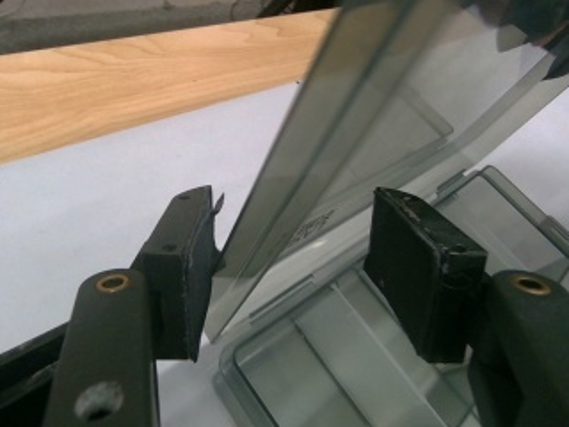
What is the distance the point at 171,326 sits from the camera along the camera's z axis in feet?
0.245

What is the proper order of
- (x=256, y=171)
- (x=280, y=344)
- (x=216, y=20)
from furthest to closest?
(x=216, y=20) → (x=256, y=171) → (x=280, y=344)

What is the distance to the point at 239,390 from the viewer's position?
119mm

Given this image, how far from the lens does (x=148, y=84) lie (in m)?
0.261

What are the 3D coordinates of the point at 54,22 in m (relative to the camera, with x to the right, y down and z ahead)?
(-0.743, -0.618, 1.183)

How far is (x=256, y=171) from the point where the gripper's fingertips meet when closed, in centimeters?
11.7

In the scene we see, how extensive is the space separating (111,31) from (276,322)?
1.393 metres

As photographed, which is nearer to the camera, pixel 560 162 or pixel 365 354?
pixel 365 354

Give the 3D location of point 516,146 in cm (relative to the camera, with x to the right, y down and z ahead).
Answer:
(19.6, -5.7, 34.2)

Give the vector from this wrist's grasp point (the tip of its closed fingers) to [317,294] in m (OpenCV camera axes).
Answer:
(0.012, 0.030, 0.044)

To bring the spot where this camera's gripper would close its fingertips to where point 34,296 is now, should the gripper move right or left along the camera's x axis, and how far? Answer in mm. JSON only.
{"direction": "left", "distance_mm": 100}

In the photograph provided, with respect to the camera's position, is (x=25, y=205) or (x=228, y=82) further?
(x=228, y=82)

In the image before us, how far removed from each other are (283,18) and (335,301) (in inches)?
12.39

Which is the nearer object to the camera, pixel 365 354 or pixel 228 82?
pixel 365 354

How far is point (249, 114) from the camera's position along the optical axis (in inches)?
9.78

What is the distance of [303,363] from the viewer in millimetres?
170

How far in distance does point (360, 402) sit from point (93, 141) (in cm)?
17.9

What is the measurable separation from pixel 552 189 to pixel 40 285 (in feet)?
1.190

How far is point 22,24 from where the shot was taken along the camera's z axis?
3.720 ft

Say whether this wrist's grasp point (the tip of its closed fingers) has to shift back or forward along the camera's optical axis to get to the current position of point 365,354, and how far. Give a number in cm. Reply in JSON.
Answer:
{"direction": "forward", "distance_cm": 3.7}

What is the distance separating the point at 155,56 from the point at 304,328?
0.226 m

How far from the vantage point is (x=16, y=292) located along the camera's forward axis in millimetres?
144

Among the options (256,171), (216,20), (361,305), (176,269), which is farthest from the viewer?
(216,20)

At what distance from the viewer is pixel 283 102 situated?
268 millimetres

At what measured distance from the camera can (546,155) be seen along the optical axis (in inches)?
13.84

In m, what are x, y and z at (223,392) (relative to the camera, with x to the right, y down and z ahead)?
(-0.024, 0.069, 0.147)

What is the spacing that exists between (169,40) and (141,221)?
0.183 m
